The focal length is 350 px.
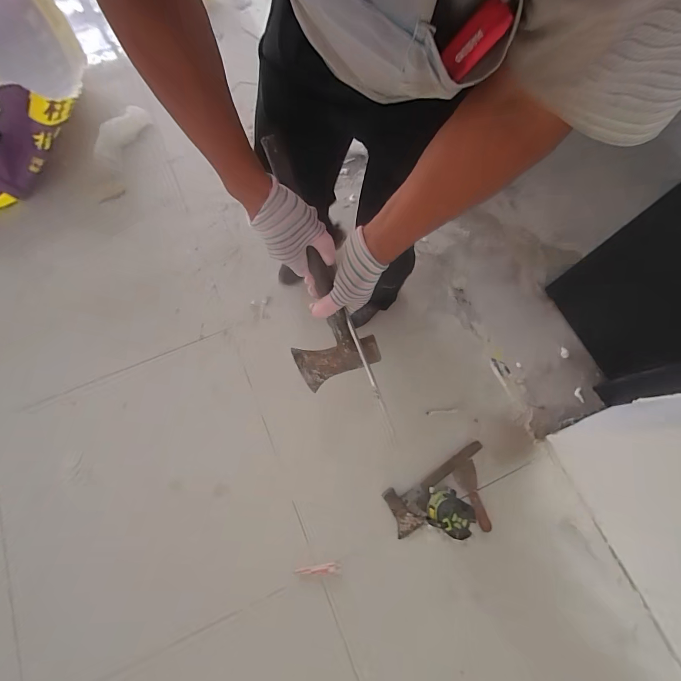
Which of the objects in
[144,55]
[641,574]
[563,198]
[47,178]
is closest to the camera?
[144,55]

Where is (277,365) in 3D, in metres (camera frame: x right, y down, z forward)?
(-0.221, 0.087, 1.205)

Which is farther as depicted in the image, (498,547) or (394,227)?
(498,547)

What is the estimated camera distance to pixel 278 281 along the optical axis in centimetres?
125.4

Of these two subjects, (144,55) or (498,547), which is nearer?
(144,55)

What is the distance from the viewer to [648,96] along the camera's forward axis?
0.710 ft

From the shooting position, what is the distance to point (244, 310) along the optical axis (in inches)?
47.74

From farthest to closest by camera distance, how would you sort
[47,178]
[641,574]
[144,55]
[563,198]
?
[47,178] → [563,198] → [641,574] → [144,55]

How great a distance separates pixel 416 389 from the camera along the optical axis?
3.790 feet

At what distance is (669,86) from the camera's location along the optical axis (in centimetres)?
20.9

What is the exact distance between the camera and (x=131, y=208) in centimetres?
141.1

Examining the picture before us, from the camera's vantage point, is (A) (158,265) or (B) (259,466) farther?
(A) (158,265)

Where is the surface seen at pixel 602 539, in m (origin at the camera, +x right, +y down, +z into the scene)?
(0.763, 0.581, 1.007)

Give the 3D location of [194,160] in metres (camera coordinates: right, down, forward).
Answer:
(-0.596, -0.736, 1.409)

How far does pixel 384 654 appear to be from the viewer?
0.92m

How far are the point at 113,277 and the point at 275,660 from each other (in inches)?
56.01

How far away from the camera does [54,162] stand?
4.646ft

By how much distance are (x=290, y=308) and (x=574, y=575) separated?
47.50 inches

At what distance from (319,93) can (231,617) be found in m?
1.26

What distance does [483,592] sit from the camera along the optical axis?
3.177 feet

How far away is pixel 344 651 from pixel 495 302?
1.16 meters

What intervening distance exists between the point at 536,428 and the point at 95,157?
1992 mm

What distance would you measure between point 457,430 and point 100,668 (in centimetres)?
122.7
